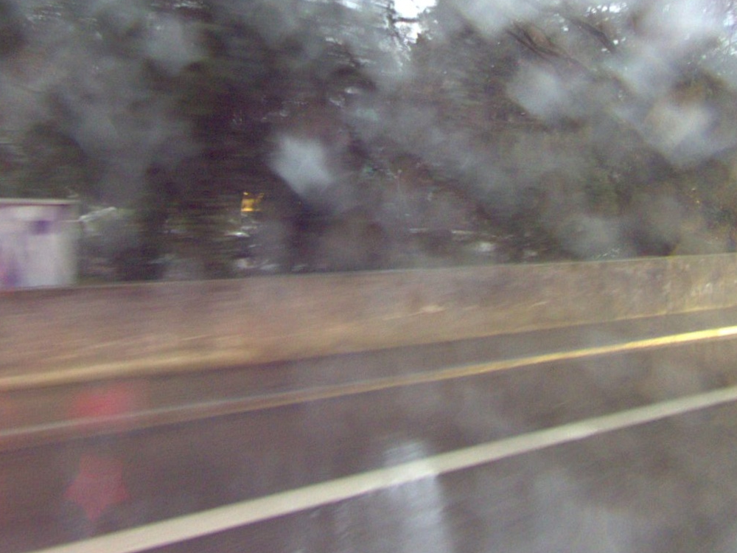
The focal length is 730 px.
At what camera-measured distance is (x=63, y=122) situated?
785 cm

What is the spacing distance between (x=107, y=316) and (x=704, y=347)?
8.89 metres

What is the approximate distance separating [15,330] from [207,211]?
2.50 metres

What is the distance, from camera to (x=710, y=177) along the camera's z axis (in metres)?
13.6

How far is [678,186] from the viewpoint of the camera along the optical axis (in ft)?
42.3

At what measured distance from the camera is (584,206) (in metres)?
11.1

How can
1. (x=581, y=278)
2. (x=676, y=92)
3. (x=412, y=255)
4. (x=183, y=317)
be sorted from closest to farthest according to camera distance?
(x=183, y=317) < (x=581, y=278) < (x=412, y=255) < (x=676, y=92)

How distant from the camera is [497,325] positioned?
349 inches

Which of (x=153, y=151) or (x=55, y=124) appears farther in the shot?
(x=55, y=124)

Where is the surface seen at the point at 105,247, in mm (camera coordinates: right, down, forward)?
(-3791, -402, 10407)

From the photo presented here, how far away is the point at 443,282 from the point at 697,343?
5.13m

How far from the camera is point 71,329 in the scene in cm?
598

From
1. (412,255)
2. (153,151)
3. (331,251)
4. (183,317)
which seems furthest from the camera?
(412,255)

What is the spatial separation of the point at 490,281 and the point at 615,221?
12.2 ft

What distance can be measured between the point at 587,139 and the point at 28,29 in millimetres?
9382

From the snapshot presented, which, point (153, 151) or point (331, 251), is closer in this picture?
point (153, 151)

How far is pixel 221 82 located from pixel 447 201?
4776 millimetres

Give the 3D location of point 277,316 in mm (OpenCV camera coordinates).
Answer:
(-889, 372, 7134)

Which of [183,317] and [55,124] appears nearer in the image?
[183,317]

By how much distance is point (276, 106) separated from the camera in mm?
7996

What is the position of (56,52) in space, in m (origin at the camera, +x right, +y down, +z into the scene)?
(-3.09, -2.12, 6.95)

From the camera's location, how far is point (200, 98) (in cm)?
788

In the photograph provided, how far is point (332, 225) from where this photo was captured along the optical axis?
8.80 m
